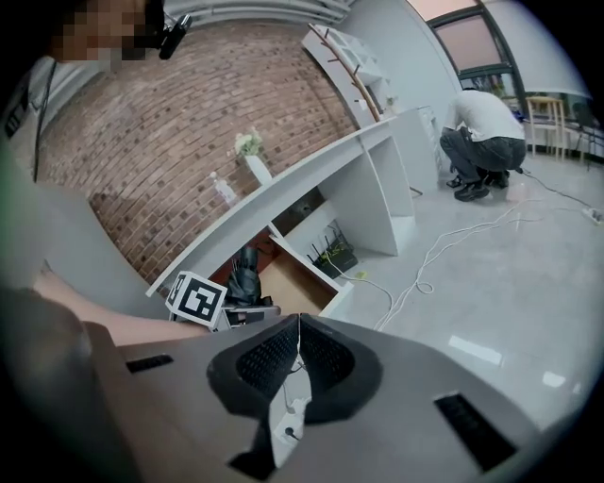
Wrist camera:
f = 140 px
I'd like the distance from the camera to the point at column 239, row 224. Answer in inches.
Relative to the camera, the point at column 239, row 224 sits at a depth of 13.1 in.
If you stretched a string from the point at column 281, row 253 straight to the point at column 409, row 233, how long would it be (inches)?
Straight-line distance, the point at column 281, row 253 to the point at column 409, row 233: 34.1 in.
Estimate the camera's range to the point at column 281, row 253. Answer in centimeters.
The point at column 281, row 253 sits 48.2 cm from the camera.
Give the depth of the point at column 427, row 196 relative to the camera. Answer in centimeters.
In camera coordinates, the point at column 427, row 196 has a depth of 101.0 cm.
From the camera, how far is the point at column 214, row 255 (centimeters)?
The depth of the point at column 214, row 255 is 32.2 cm.
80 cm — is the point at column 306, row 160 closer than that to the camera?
yes
